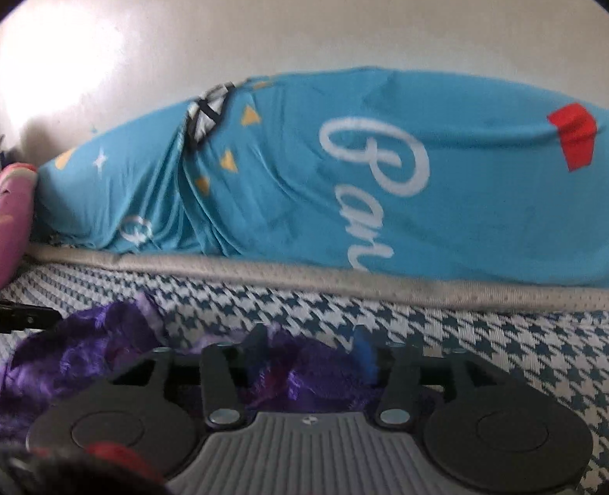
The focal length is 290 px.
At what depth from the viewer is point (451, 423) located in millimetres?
49

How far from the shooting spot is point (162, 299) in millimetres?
255

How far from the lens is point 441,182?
19.5 centimetres

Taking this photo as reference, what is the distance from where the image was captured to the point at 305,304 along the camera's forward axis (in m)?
0.226

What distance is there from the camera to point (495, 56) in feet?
0.644

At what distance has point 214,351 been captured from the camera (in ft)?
0.289

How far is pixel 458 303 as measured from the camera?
7.67 inches

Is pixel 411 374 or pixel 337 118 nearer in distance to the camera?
pixel 411 374

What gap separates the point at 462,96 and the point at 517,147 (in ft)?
0.188

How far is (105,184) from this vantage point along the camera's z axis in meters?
0.325

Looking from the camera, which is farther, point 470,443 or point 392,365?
point 392,365

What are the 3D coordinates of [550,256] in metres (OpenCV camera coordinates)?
(0.201, 0.004, 0.174)

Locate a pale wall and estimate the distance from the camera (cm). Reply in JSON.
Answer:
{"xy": [307, 28], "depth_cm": 24.9}

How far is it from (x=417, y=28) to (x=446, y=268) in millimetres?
238

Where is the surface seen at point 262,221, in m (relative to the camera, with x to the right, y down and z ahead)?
(-0.037, -0.023, 0.256)

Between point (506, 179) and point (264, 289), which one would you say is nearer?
point (506, 179)

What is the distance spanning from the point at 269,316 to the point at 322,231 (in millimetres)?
81

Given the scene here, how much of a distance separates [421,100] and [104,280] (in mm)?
391
